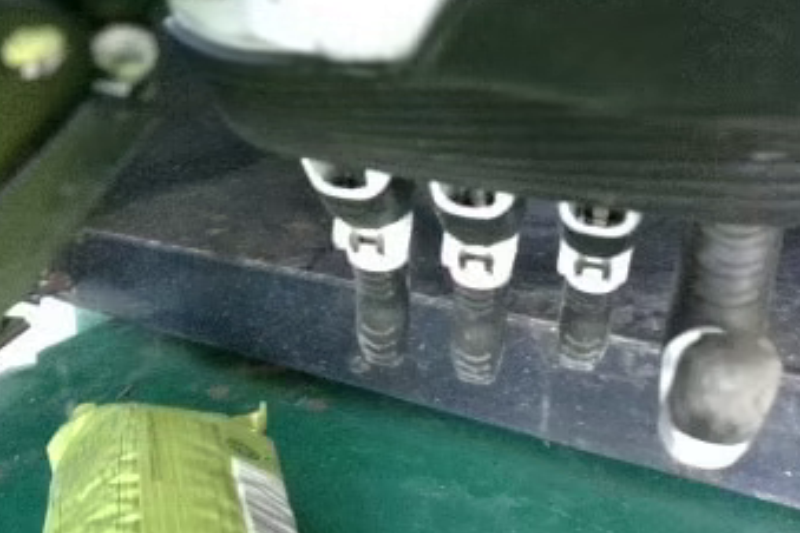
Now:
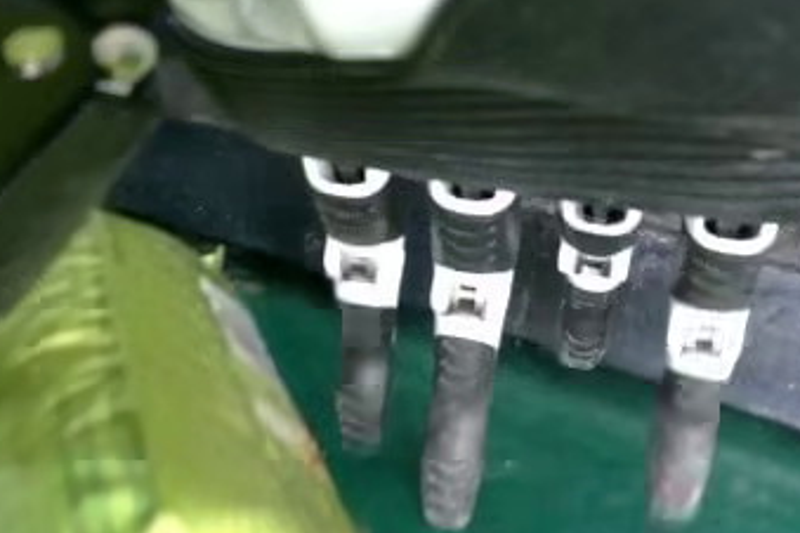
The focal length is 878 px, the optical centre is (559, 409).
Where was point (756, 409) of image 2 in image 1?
[760, 494]
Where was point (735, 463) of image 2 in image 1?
out of view
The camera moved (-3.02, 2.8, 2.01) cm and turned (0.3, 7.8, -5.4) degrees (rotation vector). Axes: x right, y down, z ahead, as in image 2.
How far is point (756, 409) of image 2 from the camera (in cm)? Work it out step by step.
Match in image 1: (760, 494)
Lens distortion: small
Without the rotation = (760, 494) rotated by (-0.3, -7.8, 5.4) degrees = (629, 509)
Shift in x = 629 - 756 = -127 px
Pixels from centre = 629 - 559 = 70 px
Depth = (focal length × move right - pixels from centre × move ahead) / shift = (878 × (-3.02) - 70 × 2.01) / (-127) = (-2651.56 - 140.7) / (-127) = -2792.26 / (-127) = 22.0 cm
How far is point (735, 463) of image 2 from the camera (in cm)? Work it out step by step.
Match in image 1: out of view, so can't triangulate
Estimated depth ≈ 20.3 cm
